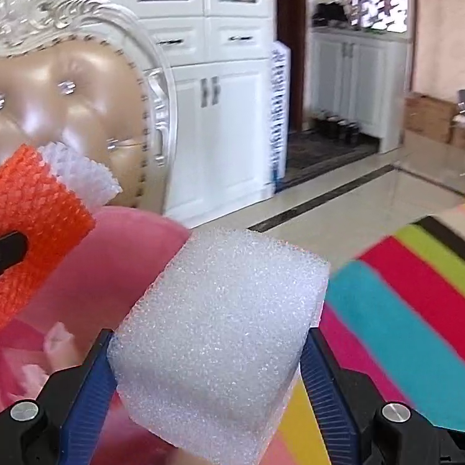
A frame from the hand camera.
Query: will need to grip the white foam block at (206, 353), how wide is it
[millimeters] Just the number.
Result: 52
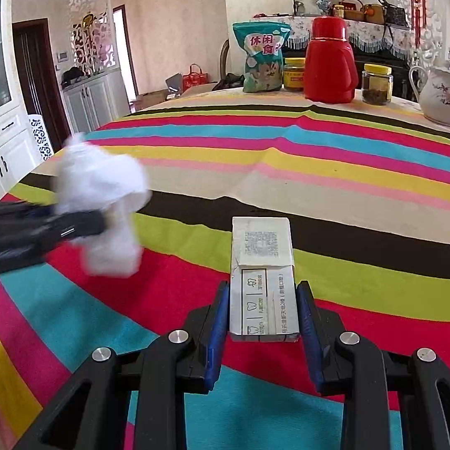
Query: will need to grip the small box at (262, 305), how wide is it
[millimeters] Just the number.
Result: 30
